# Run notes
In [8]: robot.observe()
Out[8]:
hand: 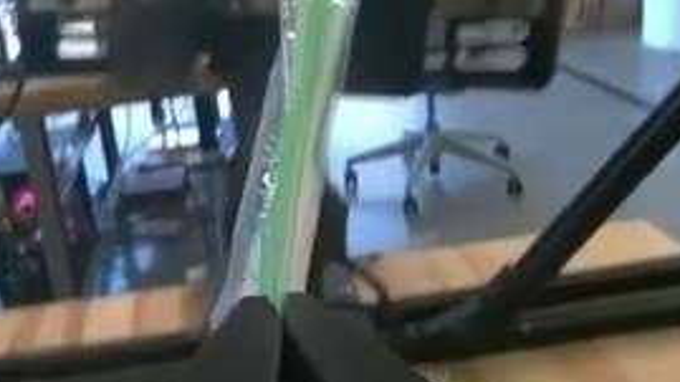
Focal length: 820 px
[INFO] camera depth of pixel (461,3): 10.5 in
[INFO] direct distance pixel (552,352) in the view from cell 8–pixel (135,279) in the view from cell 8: 63.0 in
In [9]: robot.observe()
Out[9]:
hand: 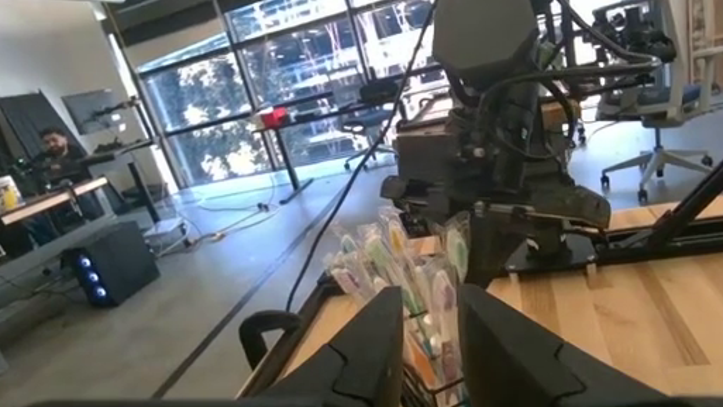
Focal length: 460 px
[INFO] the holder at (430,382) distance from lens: 14.4 in
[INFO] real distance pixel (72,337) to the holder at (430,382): 134.7 in
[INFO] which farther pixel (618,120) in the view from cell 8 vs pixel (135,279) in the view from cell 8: Pixel (618,120) in the view from cell 8
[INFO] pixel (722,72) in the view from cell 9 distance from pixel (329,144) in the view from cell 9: 144.4 in
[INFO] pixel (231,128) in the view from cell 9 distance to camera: 204.0 in
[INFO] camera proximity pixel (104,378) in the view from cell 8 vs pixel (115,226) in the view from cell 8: Pixel (104,378) in the view from cell 8
